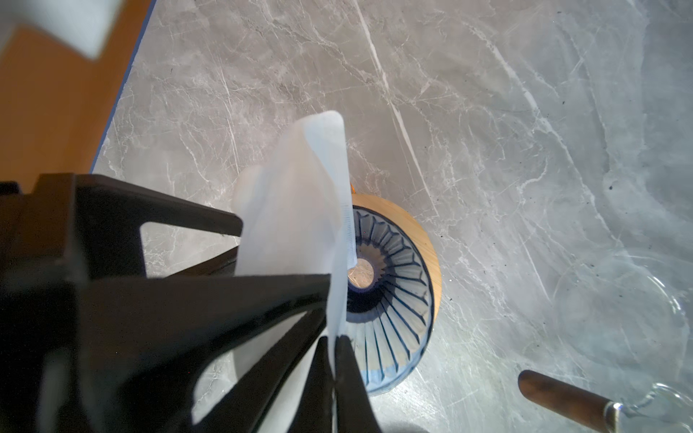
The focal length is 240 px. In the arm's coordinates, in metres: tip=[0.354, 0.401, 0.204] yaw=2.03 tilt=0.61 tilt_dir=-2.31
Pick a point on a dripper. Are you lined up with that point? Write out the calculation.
Dripper: at (390, 292)
Where the gripper would land if lowered straight down: (365, 291)
Offset right in the image ≈ 0.018 m
Offset up in the image ≈ 0.003 m
Image right, in the arm's axes = (cos(yaw), sin(yaw)) = (cos(2.03), sin(2.03)) = (-0.443, 0.896)
Image up, in the arm's axes = (-sin(yaw), cos(yaw)) = (-0.896, -0.443)
Move = offset right × image right + offset up × image up = 0.018 × (-0.443, 0.896) + 0.003 × (-0.896, -0.443) = (-0.011, 0.015) m
Target = tip + move = (0.354, 0.401) + (-0.011, 0.015) = (0.343, 0.416) m
Length of the move = √((-0.011)² + 0.015²) = 0.019 m
Lined up (within 0.02 m)? 0.019 < 0.02, so yes
